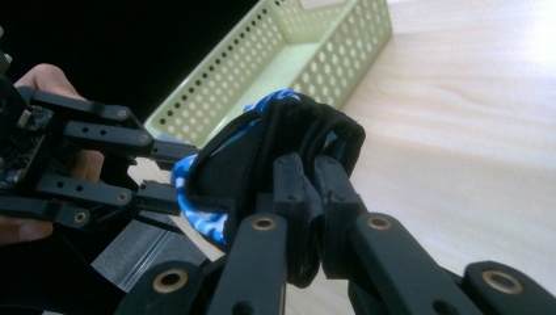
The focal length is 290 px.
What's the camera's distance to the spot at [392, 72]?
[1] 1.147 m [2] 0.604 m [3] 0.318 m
[3] 0.318 m
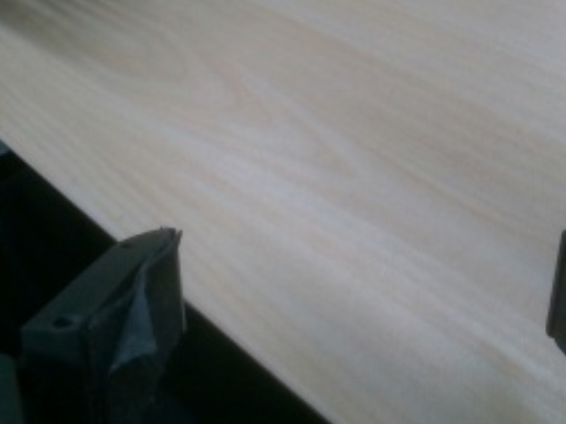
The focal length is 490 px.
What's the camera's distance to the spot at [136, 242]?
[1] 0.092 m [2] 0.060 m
[1] 0.092 m
